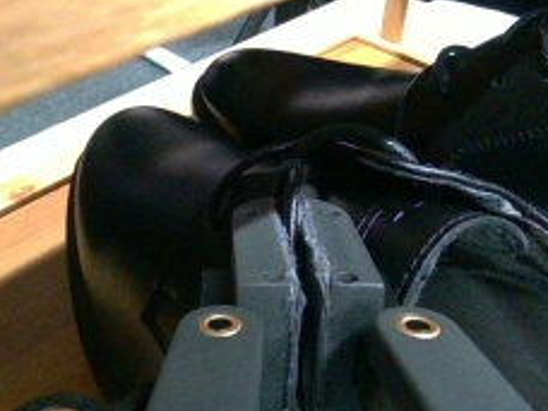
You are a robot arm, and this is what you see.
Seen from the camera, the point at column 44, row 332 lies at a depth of 0.222 metres.
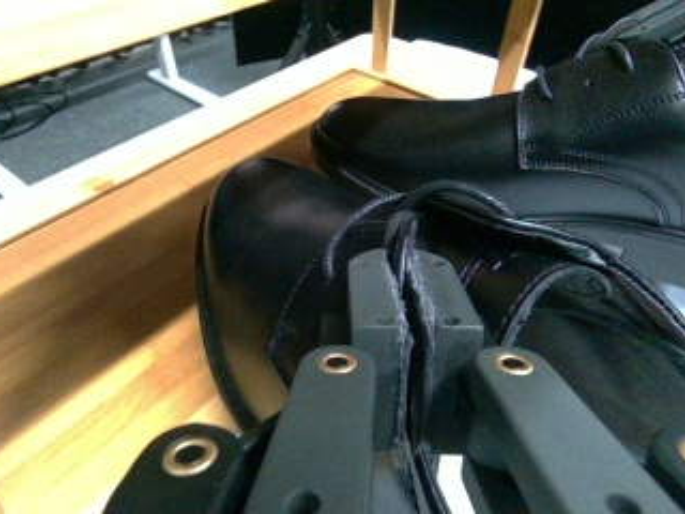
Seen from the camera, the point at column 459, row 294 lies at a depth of 0.088 metres.
